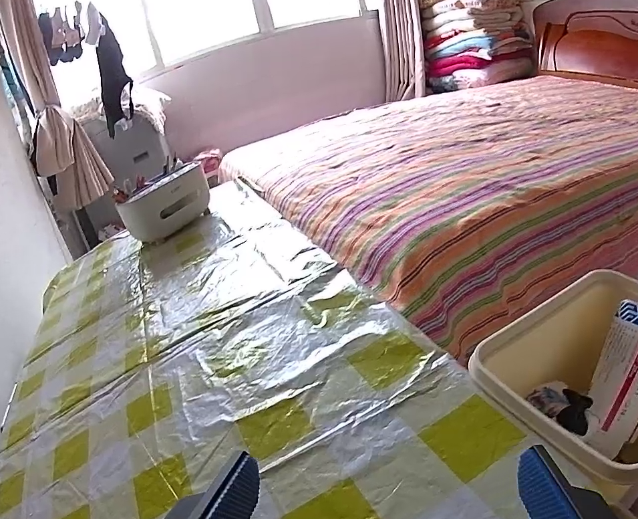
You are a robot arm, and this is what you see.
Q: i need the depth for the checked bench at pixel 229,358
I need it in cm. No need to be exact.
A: Close to 41 cm.
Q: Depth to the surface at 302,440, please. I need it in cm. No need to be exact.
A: I'd say 29 cm.
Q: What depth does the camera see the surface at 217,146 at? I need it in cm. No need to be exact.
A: I'd say 275 cm.
